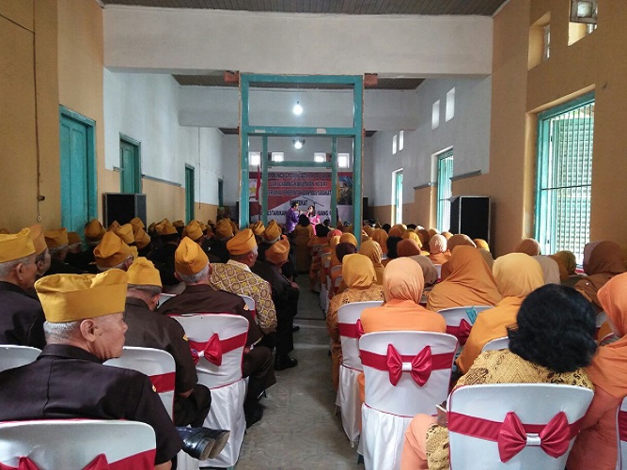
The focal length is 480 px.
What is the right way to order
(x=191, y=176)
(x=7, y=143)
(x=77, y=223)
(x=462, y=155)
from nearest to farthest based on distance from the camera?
1. (x=7, y=143)
2. (x=77, y=223)
3. (x=462, y=155)
4. (x=191, y=176)

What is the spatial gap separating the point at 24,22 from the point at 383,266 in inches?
156

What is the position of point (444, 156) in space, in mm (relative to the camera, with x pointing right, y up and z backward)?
(2606, 1567, -9641)

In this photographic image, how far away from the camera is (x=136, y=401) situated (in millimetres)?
1250

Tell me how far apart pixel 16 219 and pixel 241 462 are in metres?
3.19

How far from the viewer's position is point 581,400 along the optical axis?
1.44 meters

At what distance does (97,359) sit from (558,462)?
1419 millimetres

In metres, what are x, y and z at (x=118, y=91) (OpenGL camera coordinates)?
(-2.85, 2.10, -7.04)

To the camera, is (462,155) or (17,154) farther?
(462,155)

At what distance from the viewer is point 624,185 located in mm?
4149

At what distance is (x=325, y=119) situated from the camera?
33.6 ft

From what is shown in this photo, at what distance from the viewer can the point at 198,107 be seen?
10.6 metres

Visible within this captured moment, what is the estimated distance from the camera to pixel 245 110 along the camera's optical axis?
6.23 m

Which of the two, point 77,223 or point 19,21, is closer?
point 19,21

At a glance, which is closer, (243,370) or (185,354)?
(185,354)

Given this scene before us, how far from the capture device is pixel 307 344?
4.78 m

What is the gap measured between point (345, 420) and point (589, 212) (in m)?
3.53

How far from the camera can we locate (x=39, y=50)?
467 cm

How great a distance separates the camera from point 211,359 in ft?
7.78

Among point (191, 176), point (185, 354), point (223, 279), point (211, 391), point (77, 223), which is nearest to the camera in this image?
point (185, 354)

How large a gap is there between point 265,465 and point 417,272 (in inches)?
51.6

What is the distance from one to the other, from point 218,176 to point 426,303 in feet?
44.1

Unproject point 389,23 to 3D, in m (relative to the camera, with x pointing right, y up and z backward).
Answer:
(1.03, 2.87, -6.52)
